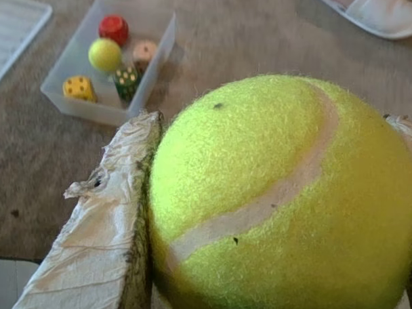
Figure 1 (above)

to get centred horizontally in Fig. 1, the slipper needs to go left.
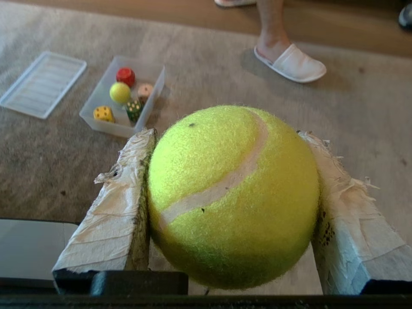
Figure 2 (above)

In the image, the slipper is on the right.
